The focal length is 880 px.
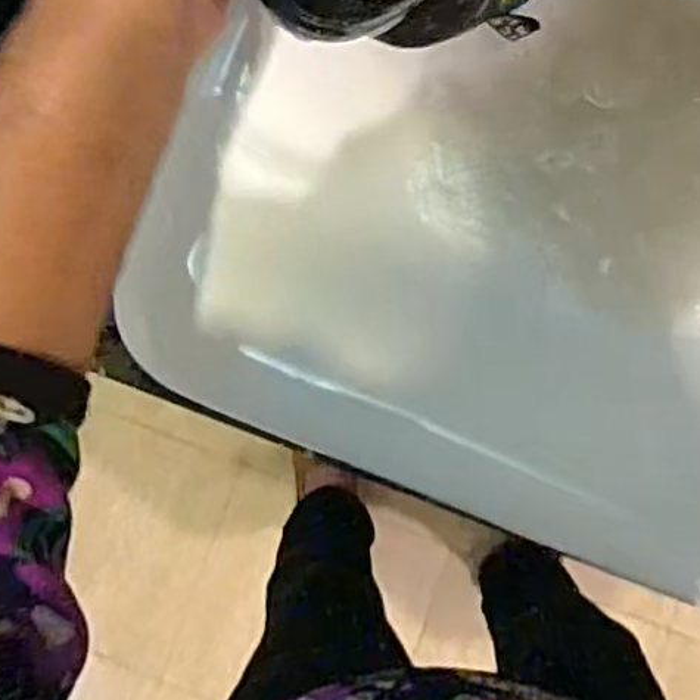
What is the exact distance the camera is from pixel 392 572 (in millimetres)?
1231

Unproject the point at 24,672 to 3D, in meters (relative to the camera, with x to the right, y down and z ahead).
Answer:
(-0.096, 0.093, 0.284)

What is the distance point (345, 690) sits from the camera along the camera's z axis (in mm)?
561

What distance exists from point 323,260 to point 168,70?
233 mm

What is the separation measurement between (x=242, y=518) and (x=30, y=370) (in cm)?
99.8

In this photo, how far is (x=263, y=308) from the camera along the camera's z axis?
0.43 metres

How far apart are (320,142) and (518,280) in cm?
13.4

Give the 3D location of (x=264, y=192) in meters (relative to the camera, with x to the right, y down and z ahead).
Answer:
(-0.042, -0.080, 0.431)

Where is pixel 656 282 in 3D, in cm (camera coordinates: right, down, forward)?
(17.1, -4.0, 48.7)

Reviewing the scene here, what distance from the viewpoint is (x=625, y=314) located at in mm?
489

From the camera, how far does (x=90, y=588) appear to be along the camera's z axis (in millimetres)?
1181

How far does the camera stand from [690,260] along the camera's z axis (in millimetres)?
484

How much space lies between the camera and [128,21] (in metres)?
0.20

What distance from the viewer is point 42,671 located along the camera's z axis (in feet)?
0.95

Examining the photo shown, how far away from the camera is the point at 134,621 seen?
4.028 feet

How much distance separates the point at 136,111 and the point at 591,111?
0.33 meters

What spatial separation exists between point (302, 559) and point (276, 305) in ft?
1.75
